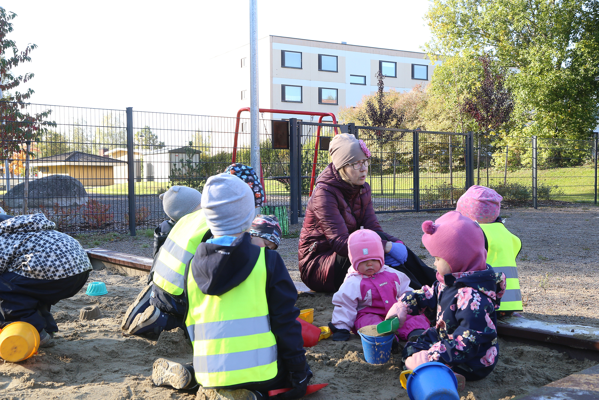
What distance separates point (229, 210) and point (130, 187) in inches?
297

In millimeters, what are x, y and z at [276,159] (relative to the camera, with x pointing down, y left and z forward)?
(-936, 529, 10273)

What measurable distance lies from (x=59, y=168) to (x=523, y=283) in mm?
8642

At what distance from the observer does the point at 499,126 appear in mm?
21359

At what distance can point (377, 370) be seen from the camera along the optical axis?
8.23ft

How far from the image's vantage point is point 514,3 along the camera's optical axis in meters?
23.9

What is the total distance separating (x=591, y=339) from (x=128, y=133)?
8266 millimetres

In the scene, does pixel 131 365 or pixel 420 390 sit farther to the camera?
pixel 131 365

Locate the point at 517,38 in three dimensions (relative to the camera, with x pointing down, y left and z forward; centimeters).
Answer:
(-903, -1221, 2494)

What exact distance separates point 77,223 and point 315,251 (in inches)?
270

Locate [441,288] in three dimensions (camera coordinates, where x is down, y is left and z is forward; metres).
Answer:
(0.48, -0.77, 2.42)

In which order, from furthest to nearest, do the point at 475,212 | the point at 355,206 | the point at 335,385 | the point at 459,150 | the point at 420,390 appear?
the point at 459,150, the point at 355,206, the point at 475,212, the point at 335,385, the point at 420,390

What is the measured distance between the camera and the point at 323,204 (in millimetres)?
3965

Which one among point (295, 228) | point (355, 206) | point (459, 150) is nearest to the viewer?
point (355, 206)

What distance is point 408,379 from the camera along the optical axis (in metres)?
2.00

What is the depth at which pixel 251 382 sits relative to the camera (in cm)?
190

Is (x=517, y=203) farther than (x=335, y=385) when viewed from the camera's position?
Yes

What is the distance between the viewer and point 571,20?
2256cm

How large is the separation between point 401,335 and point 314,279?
1.24 m

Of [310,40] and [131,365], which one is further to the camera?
[310,40]

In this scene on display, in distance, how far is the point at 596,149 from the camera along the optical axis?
49.8 feet

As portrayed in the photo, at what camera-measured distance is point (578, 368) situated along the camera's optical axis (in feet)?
8.34

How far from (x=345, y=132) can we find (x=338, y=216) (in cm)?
738
